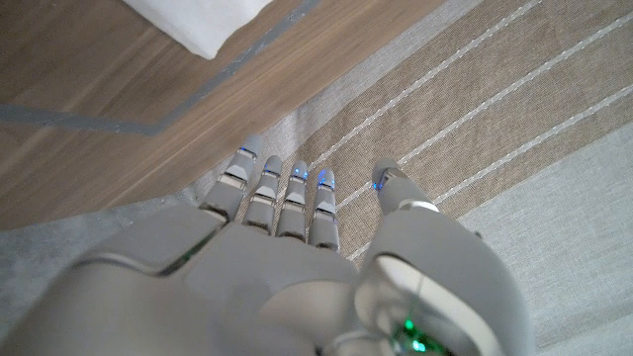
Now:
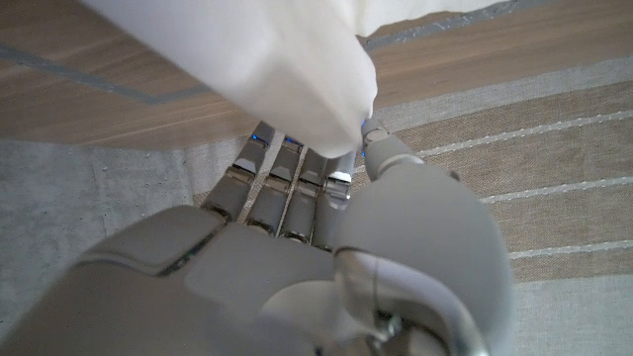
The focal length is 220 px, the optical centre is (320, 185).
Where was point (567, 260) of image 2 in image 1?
[575, 131]
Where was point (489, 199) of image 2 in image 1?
[481, 107]
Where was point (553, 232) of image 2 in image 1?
[552, 111]
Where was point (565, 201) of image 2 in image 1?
[552, 77]
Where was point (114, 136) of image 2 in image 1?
[130, 188]
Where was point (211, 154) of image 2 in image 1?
[217, 179]
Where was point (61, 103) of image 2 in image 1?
[81, 160]
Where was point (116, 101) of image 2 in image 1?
[123, 142]
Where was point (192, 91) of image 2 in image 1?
[183, 107]
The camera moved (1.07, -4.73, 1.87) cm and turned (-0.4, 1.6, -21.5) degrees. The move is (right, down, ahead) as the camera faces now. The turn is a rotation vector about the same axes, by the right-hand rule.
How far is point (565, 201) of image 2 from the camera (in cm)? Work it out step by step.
In image 1: (552, 77)
Lens distortion: small, but non-square pixels can throw off triangulation
Estimated depth ≈ 41.1 cm
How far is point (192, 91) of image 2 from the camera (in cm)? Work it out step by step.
In image 1: (183, 107)
Lens distortion: small, but non-square pixels can throw off triangulation
Estimated depth ≈ 23.0 cm
